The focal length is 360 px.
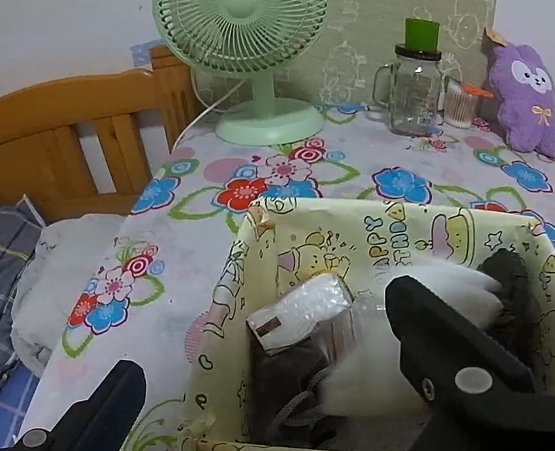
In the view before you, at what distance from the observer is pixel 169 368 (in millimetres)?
235

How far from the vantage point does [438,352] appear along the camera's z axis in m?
0.066

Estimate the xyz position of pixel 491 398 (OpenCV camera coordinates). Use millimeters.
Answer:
(35, 27, 45)

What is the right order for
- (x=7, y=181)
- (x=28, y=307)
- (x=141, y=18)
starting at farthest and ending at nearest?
(x=7, y=181), (x=141, y=18), (x=28, y=307)

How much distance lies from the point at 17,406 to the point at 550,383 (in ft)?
2.562

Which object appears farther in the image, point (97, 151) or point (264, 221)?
point (97, 151)

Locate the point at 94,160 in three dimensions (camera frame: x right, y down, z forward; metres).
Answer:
(-0.421, -0.159, 0.734)

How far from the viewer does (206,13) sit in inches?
14.00

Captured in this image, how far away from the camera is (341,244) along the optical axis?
0.224 metres

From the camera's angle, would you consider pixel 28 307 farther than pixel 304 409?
Yes

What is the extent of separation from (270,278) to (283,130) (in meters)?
0.333

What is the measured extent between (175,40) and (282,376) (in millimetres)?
410

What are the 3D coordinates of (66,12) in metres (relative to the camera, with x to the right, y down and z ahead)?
(-0.423, -0.442, 0.526)

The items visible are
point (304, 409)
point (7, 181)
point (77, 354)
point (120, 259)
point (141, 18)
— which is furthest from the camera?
point (7, 181)

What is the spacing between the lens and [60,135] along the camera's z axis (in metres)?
0.673

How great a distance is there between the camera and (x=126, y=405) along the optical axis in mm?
89

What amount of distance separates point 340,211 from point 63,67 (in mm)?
707

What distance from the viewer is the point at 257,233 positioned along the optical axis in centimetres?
20.6

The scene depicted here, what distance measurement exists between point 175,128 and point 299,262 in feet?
1.674

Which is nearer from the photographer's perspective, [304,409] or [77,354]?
[304,409]

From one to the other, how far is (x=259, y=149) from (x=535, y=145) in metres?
0.465

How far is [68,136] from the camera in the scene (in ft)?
2.218

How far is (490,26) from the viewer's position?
0.501 metres
